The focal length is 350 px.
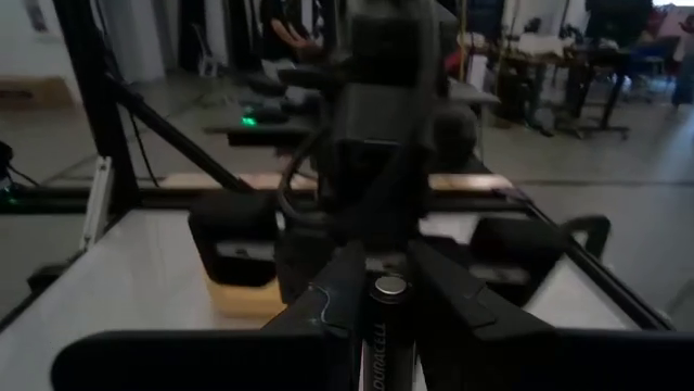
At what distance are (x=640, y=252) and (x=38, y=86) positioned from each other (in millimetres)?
6040

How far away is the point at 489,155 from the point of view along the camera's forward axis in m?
3.597

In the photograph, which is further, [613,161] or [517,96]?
[517,96]

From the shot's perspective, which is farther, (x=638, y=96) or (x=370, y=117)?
(x=638, y=96)

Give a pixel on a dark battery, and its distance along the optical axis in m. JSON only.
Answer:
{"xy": [381, 322], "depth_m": 0.085}

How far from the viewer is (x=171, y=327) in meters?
0.393

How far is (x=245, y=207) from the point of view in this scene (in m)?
0.184

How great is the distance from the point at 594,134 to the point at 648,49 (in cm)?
137.2

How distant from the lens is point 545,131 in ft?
14.425

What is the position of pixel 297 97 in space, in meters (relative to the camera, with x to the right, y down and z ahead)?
(-0.160, -0.312, 1.087)

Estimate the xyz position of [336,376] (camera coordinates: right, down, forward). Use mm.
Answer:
(-2, 27, 54)

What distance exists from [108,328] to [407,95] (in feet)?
1.363

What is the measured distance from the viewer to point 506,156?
11.713 ft

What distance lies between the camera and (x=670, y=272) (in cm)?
190.9

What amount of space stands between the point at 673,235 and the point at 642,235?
0.671 feet

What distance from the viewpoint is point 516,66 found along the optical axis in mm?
4729

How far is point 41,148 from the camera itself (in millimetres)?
3235

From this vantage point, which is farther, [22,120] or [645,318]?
[22,120]
